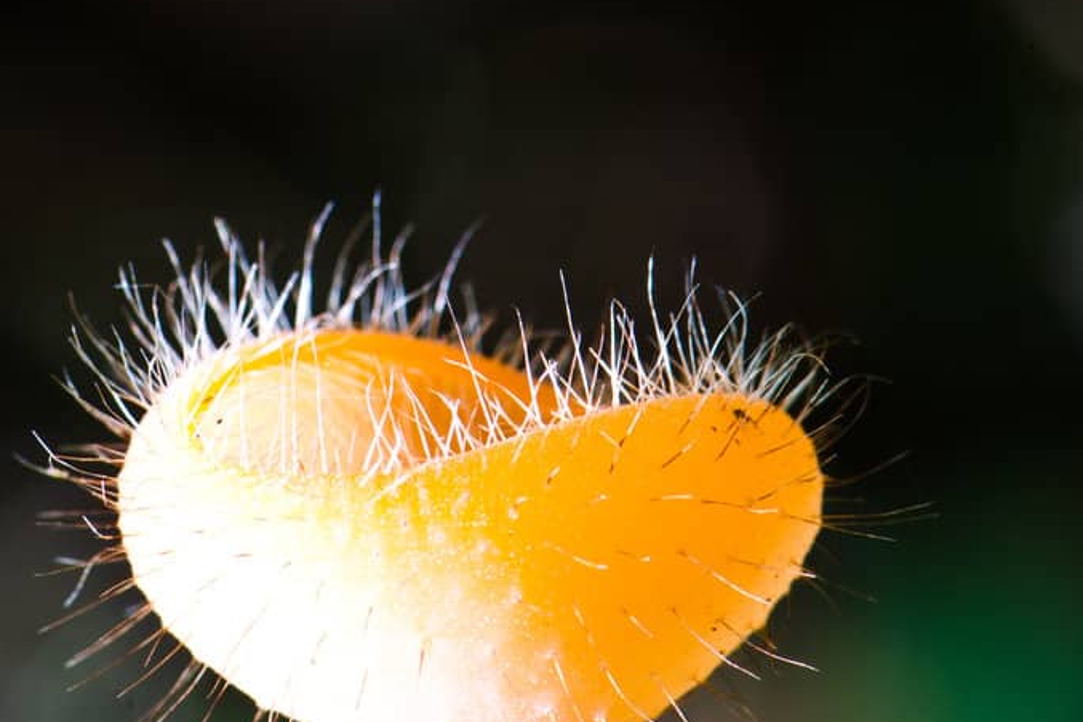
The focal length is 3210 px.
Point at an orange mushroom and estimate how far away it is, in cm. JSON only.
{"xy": [461, 527], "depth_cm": 8.9}
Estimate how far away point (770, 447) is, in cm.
9.3
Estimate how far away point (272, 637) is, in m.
0.093
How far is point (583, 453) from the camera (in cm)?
8.9
